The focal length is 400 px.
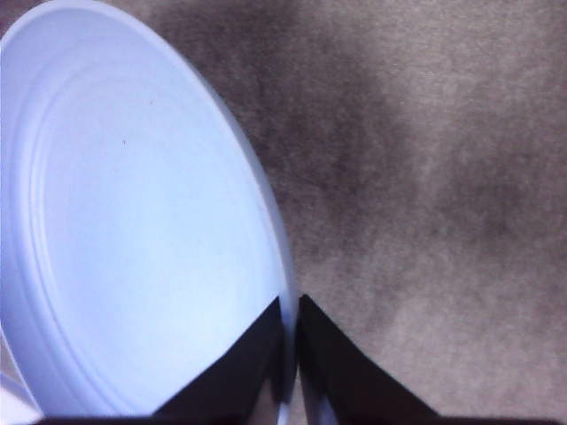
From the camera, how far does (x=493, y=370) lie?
146 mm

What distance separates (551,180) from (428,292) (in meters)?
0.058

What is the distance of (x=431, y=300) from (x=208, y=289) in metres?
0.085

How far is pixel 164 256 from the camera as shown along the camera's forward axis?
167 mm

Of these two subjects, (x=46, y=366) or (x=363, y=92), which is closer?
(x=363, y=92)

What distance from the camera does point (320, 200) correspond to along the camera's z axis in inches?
6.68

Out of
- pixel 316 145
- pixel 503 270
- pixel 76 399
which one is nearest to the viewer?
pixel 503 270

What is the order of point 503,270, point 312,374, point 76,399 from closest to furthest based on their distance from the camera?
point 312,374, point 503,270, point 76,399

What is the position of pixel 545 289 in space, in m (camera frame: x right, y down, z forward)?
(0.087, 0.027, 0.138)

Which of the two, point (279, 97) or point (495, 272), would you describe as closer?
point (495, 272)

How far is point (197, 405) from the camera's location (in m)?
0.067

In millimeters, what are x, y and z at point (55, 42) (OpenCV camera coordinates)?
(-87, -62, 149)

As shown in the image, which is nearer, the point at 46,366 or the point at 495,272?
the point at 495,272

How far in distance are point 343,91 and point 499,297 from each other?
0.098 m

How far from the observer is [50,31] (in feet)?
0.472

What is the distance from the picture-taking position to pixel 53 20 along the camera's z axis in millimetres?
139

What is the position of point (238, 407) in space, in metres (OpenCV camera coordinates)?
(-0.009, 0.033, 0.067)

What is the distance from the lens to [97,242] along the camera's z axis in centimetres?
19.2

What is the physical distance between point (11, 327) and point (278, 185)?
0.164m

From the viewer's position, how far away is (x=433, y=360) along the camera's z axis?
154mm

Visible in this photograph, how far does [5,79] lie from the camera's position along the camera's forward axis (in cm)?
16.9

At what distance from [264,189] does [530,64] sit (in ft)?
0.348

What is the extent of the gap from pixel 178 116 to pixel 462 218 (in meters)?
0.108
